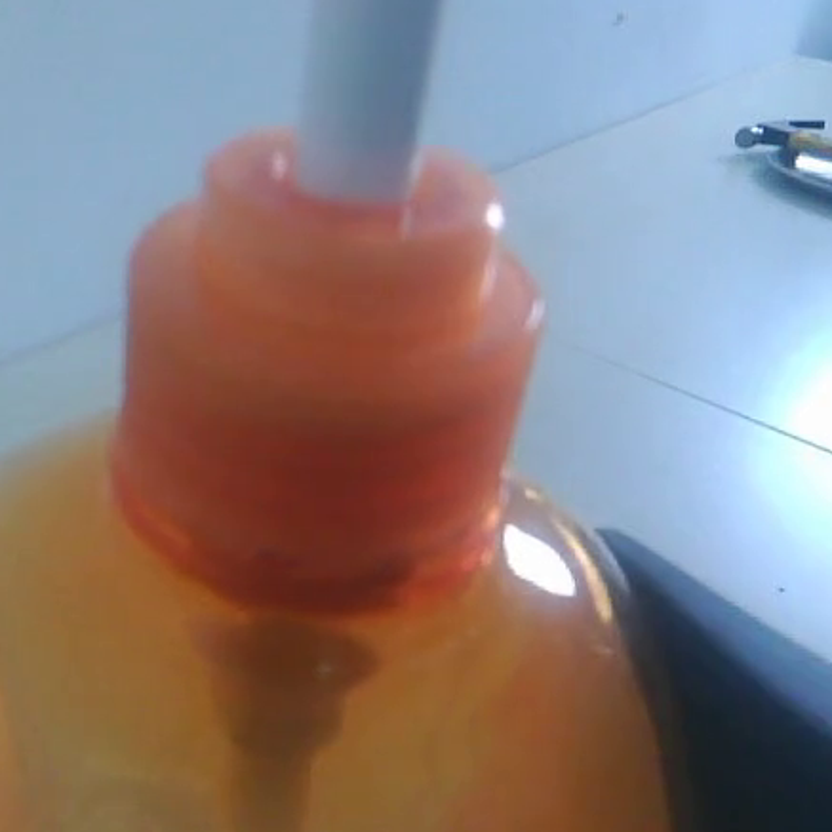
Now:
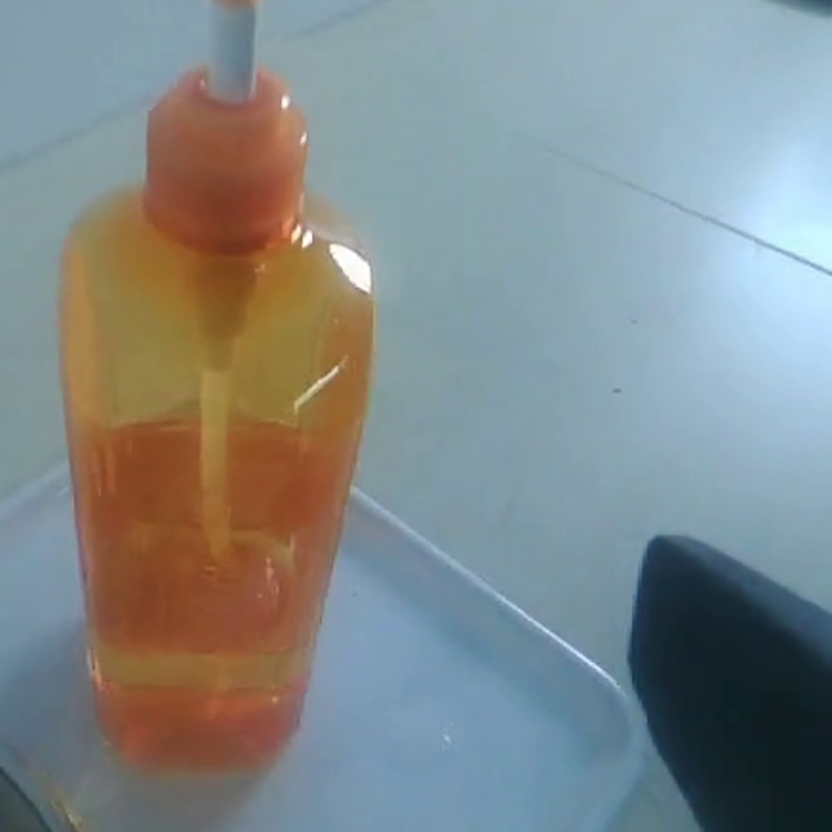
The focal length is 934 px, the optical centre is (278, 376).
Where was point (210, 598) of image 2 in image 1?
out of view
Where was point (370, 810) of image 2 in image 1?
out of view
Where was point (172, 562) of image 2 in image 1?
out of view
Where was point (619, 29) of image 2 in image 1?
[650, 233]
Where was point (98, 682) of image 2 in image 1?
out of view
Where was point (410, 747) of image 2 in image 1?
out of view
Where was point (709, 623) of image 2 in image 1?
on the gripper
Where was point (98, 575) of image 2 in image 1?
out of view
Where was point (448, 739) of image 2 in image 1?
out of view
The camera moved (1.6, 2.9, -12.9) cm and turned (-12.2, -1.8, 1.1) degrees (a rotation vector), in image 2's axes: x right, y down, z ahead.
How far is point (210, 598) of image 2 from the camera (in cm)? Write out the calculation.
Same point in image 1: out of view, so can't triangulate
Depth ~ 27.5 cm
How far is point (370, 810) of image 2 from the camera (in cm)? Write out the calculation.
Same point in image 1: out of view, so can't triangulate
Depth ~ 33.7 cm
